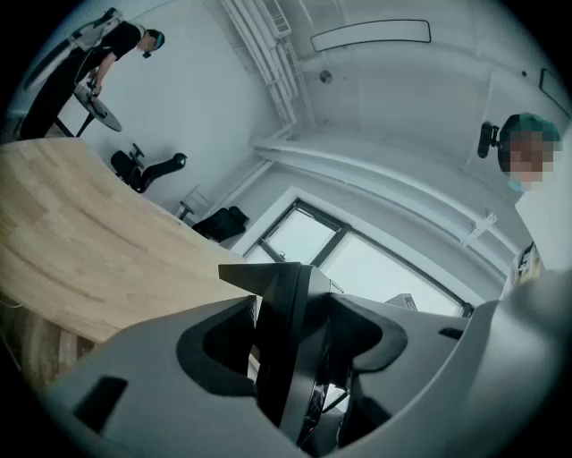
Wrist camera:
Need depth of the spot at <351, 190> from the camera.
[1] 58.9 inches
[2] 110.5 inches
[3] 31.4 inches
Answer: [1]
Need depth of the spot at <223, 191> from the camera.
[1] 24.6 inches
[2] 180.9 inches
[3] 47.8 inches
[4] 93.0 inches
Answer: [4]
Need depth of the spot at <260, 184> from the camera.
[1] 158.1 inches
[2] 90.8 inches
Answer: [2]
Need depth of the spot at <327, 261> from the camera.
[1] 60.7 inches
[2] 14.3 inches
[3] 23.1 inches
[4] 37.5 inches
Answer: [1]
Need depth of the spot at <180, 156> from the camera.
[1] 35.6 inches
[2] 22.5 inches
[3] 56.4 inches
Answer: [3]
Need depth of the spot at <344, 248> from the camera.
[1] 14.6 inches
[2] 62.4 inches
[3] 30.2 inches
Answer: [2]
